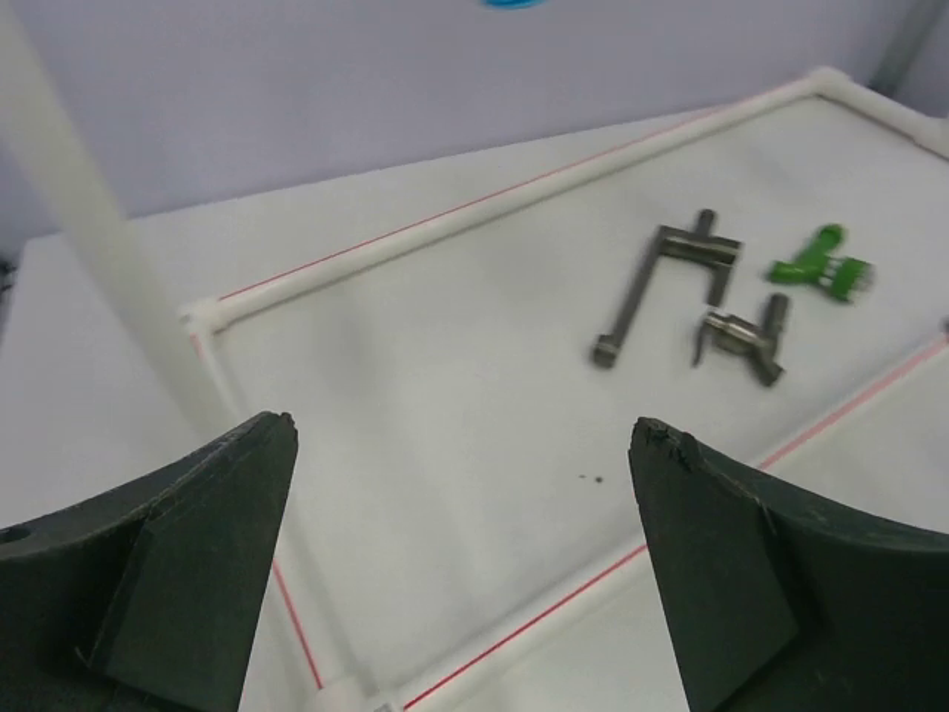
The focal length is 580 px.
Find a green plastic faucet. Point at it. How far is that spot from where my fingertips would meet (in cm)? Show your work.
Where the fingertips would meet: pixel (462, 430), depth: about 14.9 cm
Green plastic faucet: pixel (841, 278), depth: about 53.6 cm
Ahead = object depth - fingertip depth = 53.6 - 14.9 = 38.7 cm
Right of the fingertips: about 34.3 cm
Down from the fingertips: about -9.4 cm
Total distance = sqrt(ahead^2 + right^2 + down^2) = sqrt(38.7^2 + 34.3^2 + (-9.4)^2) = 52.6 cm
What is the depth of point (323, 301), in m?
0.560
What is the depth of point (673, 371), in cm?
50.2
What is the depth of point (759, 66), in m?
0.764
